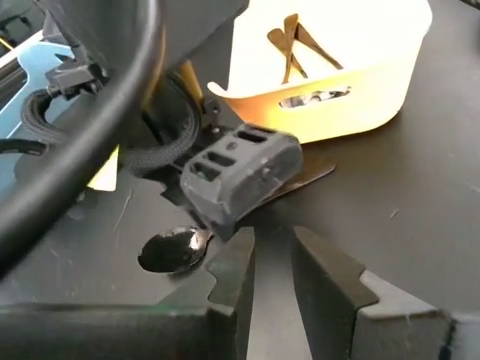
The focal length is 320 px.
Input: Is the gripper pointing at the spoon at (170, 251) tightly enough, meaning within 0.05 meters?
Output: No
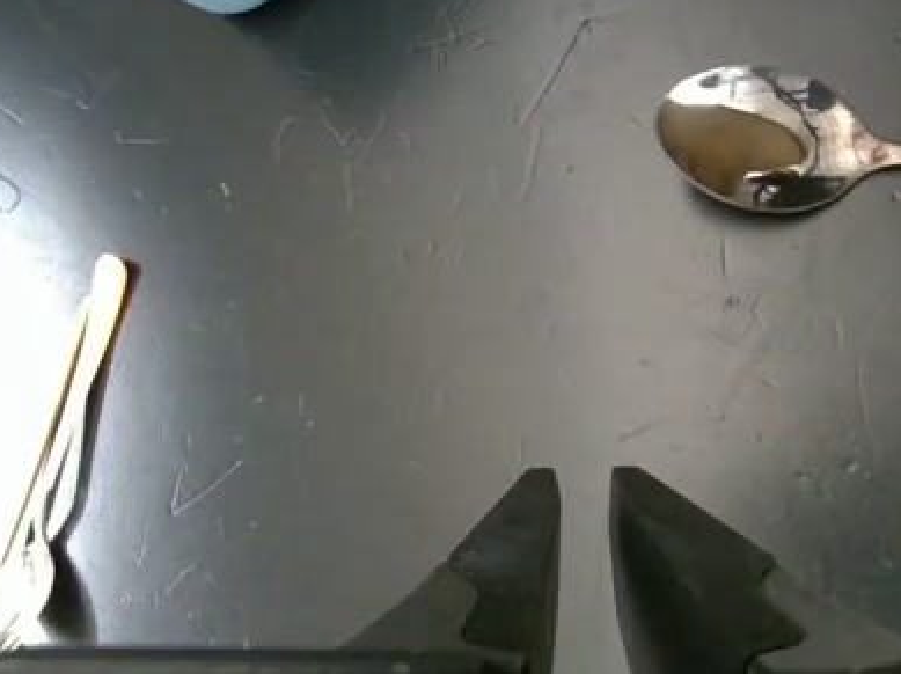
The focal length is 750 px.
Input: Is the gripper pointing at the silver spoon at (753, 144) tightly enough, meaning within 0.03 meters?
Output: No
